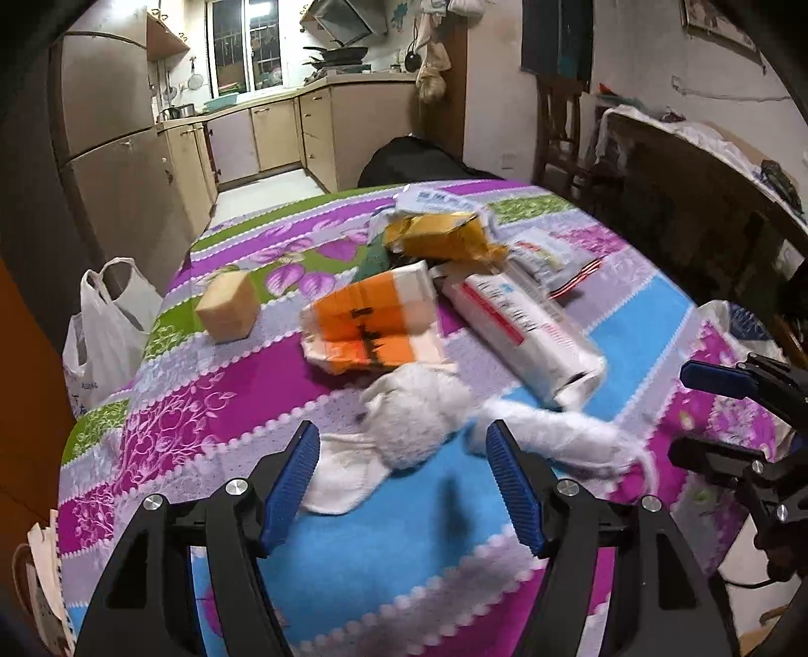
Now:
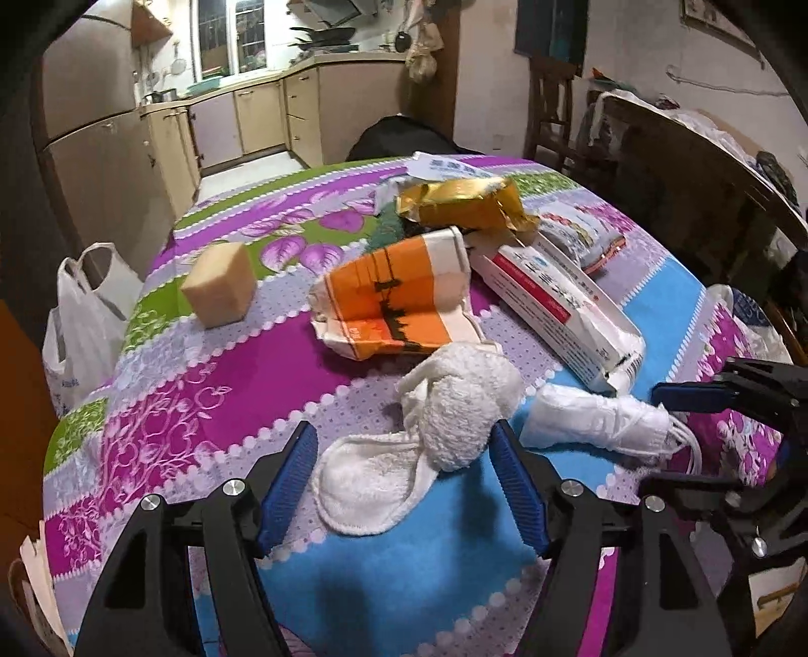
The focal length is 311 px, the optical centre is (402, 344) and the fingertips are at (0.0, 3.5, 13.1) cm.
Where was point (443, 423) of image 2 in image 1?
[387, 429]
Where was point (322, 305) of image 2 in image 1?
[310, 328]
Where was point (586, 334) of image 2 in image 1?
[539, 355]
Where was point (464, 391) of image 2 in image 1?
[405, 403]
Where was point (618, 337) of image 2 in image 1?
[577, 357]
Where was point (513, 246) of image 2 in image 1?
[482, 275]
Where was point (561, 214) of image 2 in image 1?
[533, 242]
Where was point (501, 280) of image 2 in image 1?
[467, 306]
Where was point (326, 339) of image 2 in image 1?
[310, 357]
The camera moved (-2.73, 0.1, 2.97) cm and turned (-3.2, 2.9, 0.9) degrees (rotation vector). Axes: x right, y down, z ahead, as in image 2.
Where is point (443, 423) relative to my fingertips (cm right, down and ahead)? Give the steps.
Match in image 1: (387, 429)
Lens distortion: small
Without the rotation = (387, 429) rotated by (3.2, -2.9, -0.9) degrees = (373, 411)
Disparity in x = 373 − 443 = -70 px
Pixels from centre = 373 − 402 = -29 px
Depth = (focal length × move right − pixels from centre × move ahead) ÷ disparity = (311 × (-2.73) − (-29) × 2.97) ÷ (-70) = (-849.03 − (-86.13)) ÷ (-70) = -762.9 ÷ (-70) = 10.9 cm
Right of the camera = (x − centre x) × depth ÷ focal length = (443 − 402) × 10.9 ÷ 311 = 1.4 cm
Down from the camera = (y − centre y) × depth ÷ focal length = (423 − 344) × 10.9 ÷ 311 = 2.8 cm
From the fingertips = (right, down, depth) − fingertips = (1.4, 2.8, 10.9) − (0.0, 3.5, 13.1) = (1.4, -0.7, -2.2) cm
Between the fingers? maybe
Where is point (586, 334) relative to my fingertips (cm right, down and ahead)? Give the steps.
Match in image 1: (539, 355)
Lens distortion: too large to triangulate
Depth ≈ 14.8 cm
Right of the camera ≈ 10.0 cm
Down from the camera ≈ -0.5 cm
From the fingertips = (right, down, depth) − fingertips = (10.0, -0.5, 14.8) − (0.0, 3.5, 13.1) = (10.0, -4.0, 1.7) cm
Between the fingers? no
